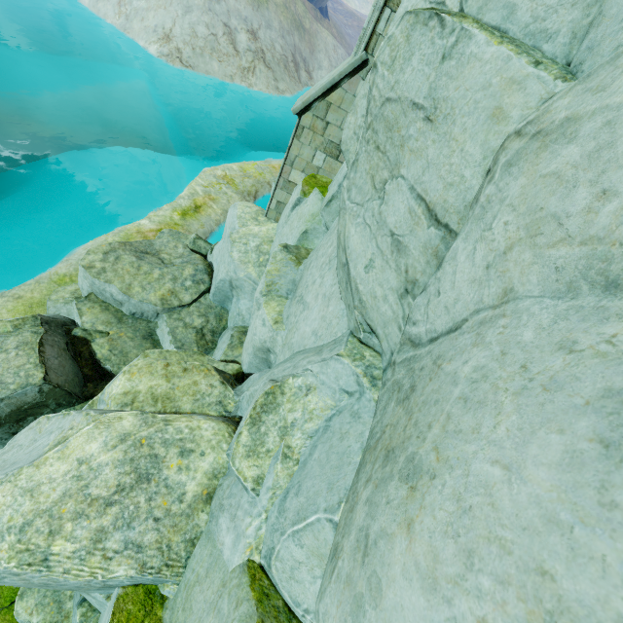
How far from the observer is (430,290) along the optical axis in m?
1.89

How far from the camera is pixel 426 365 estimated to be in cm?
159

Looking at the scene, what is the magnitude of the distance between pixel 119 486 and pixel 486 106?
461 centimetres

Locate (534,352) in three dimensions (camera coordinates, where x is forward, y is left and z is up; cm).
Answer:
(102, -73, -14)

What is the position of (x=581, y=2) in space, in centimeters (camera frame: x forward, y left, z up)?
(156, -135, 155)

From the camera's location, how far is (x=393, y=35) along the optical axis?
225 cm

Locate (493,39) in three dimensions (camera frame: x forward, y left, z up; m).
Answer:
(1.72, -1.00, 1.50)

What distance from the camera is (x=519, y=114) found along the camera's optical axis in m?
1.66

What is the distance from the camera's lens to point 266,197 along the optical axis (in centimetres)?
2097

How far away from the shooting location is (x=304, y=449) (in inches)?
120

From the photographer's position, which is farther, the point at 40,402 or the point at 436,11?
the point at 40,402

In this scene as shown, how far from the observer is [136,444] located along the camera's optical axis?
3574 millimetres

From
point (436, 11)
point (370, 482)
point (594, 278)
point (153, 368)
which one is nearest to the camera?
point (594, 278)

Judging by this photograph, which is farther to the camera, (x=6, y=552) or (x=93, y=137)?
(x=93, y=137)

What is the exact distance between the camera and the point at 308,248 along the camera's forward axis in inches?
266

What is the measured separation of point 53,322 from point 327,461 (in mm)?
8291

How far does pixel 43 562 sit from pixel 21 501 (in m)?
0.59

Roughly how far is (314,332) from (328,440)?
1.72 meters

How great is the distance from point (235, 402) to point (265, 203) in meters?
18.1

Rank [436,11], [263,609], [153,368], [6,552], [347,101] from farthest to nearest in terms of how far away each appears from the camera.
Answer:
[347,101] → [153,368] → [6,552] → [263,609] → [436,11]

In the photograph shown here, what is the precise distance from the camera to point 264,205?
68.6 feet

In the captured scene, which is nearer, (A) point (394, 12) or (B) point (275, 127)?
(A) point (394, 12)

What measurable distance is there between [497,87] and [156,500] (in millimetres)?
4631
